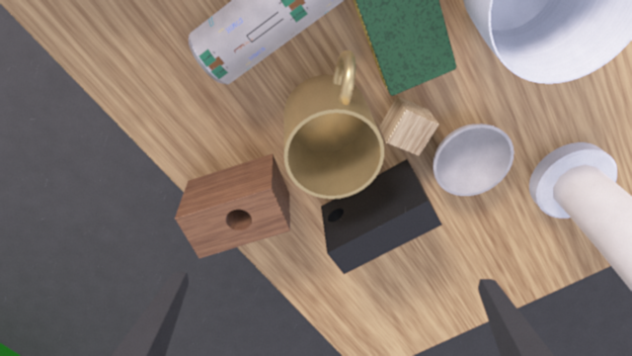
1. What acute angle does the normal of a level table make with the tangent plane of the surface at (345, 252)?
approx. 90 deg
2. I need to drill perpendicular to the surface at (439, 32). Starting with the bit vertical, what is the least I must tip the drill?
approx. 0 deg
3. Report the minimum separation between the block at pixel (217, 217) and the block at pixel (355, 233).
approx. 0.040 m
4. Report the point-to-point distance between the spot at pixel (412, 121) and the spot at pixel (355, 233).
approx. 0.122 m
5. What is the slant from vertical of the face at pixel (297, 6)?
approx. 80 deg
